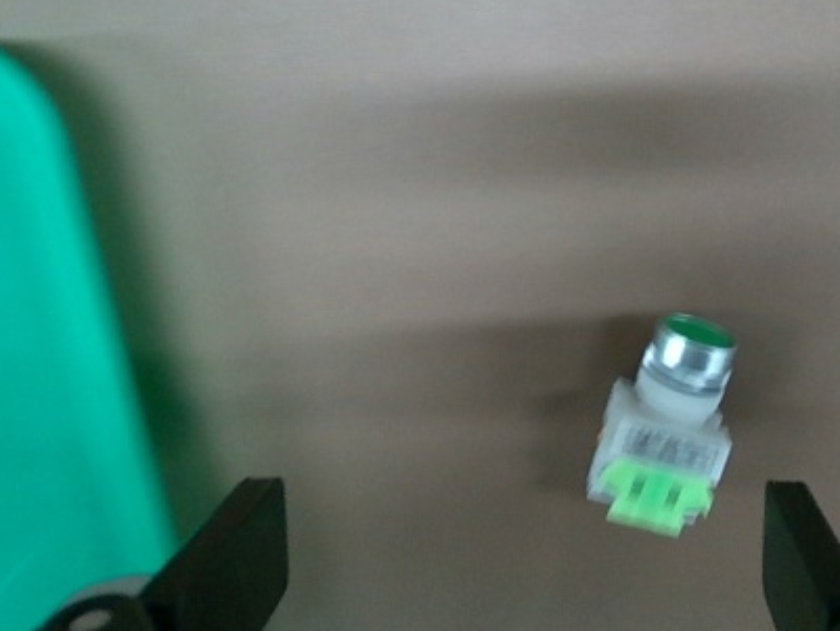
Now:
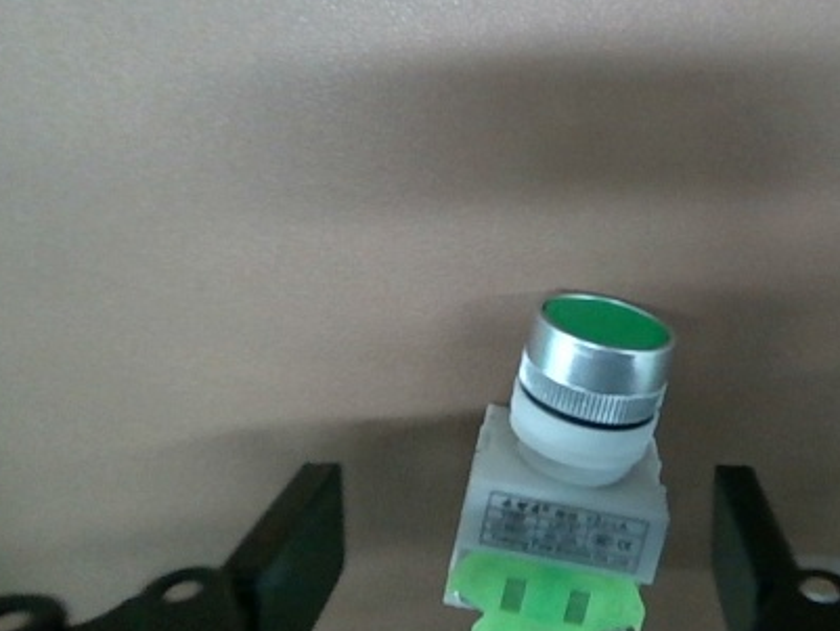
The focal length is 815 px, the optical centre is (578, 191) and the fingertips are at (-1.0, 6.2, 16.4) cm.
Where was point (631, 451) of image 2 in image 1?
[709, 408]
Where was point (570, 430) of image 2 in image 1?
[674, 395]
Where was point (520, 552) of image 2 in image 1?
[643, 463]
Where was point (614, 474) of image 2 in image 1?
[699, 421]
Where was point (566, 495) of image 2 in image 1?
[672, 431]
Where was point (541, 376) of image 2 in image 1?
[659, 363]
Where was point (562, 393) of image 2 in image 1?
[671, 373]
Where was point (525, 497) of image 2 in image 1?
[649, 431]
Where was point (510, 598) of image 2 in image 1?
[634, 490]
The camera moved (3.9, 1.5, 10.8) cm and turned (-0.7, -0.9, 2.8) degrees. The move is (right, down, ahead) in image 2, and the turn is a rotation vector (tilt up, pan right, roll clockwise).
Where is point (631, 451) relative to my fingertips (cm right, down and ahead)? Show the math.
Match in image 1: (709, 408)
Lens distortion: small
With the camera's turn undone = (709, 408) rotated by (0.7, 0.9, -2.8) degrees = (732, 391)
Shift in x = 732 - 631 = 101 px
Pixels from centre = 732 - 578 = 154 px
Depth = (focal length · move right - pixels from centre · move ahead) / shift = (815 · 3.9 - 154 · 10.8) / 101 = (3178.5 - 1663.2) / 101 = 1515.3 / 101 = 15.0 cm
Right of the camera = (x - centre x) · depth / focal length = (631 - 578) · 15.0 / 815 = 1.0 cm
Down from the camera = (y - centre y) · depth / focal length = (451 - 191) · 15.0 / 815 = 4.8 cm
Offset = (right, down, depth) - fingertips = (1.0, 4.8, 15.0) - (-1.0, 6.2, 16.4) = (2.0, -1.4, -1.4) cm
Would closing now pinch that exact spot? maybe
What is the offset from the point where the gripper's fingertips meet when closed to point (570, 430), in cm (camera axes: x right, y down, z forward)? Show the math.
Match in image 1: (674, 395)
Lens distortion: small
With the camera's turn undone = (674, 395) rotated by (0.7, 0.9, -2.8) degrees = (696, 380)
Shift in x = 696 - 570 = 126 px
Pixels from centre = 696 - 578 = 118 px
Depth = (focal length · move right - pixels from centre · move ahead) / shift = (815 · 3.9 - 118 · 10.8) / 126 = (3178.5 - 1274.4) / 126 = 1904.1 / 126 = 15.1 cm
Right of the camera = (x - centre x) · depth / focal length = (570 - 578) · 15.1 / 815 = -0.1 cm
Down from the camera = (y - centre y) · depth / focal length = (430 - 191) · 15.1 / 815 = 4.4 cm
Offset = (right, down, depth) - fingertips = (-0.1, 4.4, 15.1) - (-1.0, 6.2, 16.4) = (0.9, -1.8, -1.3) cm
Would closing now pinch that exact spot? no
